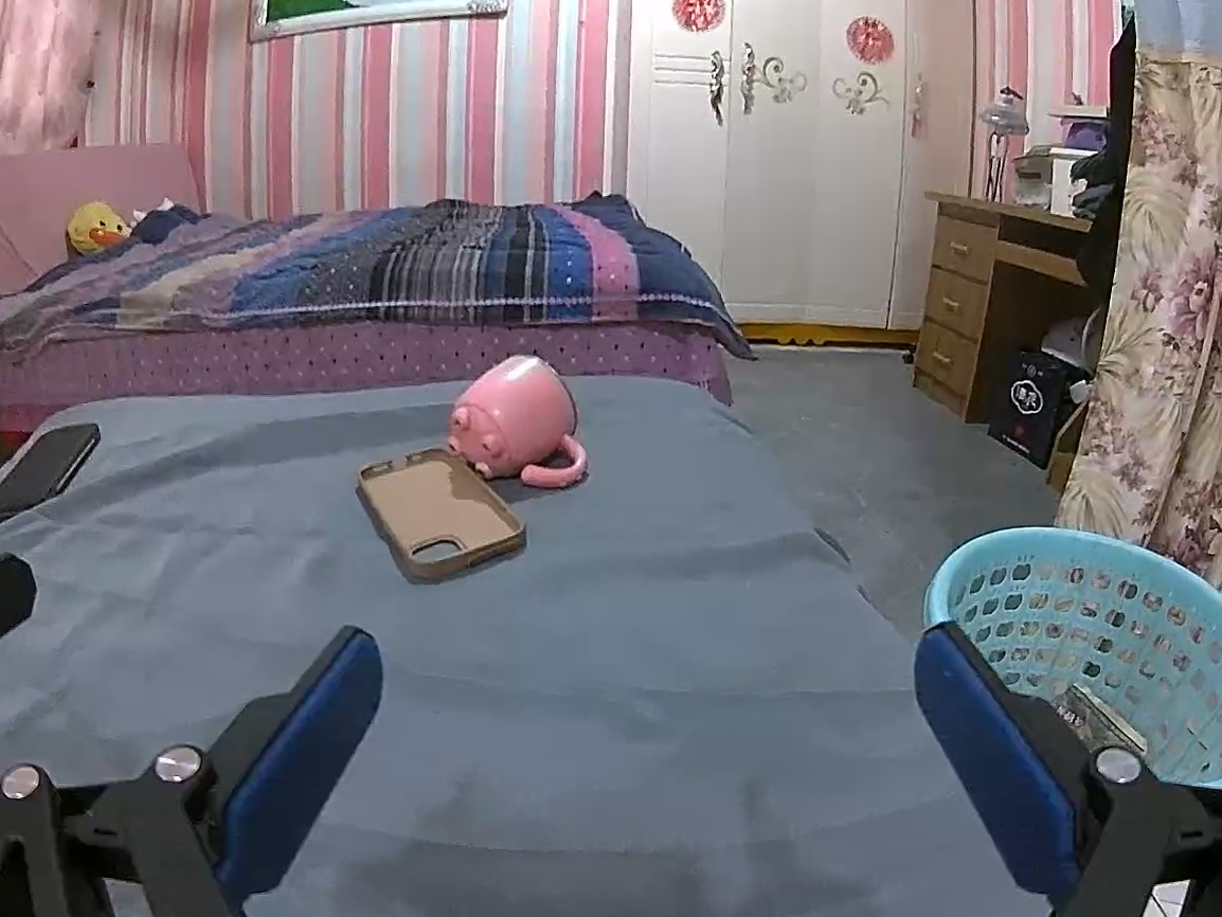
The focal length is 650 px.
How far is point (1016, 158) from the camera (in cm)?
205.0
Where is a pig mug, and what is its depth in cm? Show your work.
Pixel: (517, 410)
Edges: (448, 440), (577, 413)
Apparent size = √((577 - 448)² + (440 - 413)²) = 132 px
Actual size ≈ 9.5 cm
Distance = focal length × actual size / apparent size = 650 × 9.5 / 132 = 46.8 cm
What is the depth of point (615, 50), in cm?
274.0
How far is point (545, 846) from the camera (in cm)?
20.1
